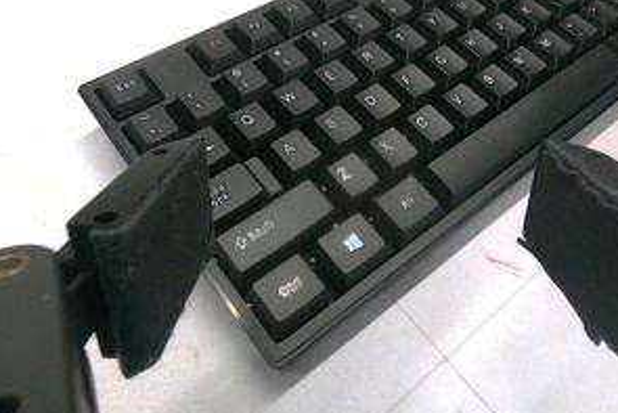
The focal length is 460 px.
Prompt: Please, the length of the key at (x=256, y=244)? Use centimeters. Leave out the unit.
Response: 3.8

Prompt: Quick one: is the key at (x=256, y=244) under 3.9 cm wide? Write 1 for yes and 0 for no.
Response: 1

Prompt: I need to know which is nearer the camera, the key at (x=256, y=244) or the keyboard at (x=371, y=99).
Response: key

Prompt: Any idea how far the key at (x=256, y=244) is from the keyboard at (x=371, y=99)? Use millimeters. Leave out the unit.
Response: 71

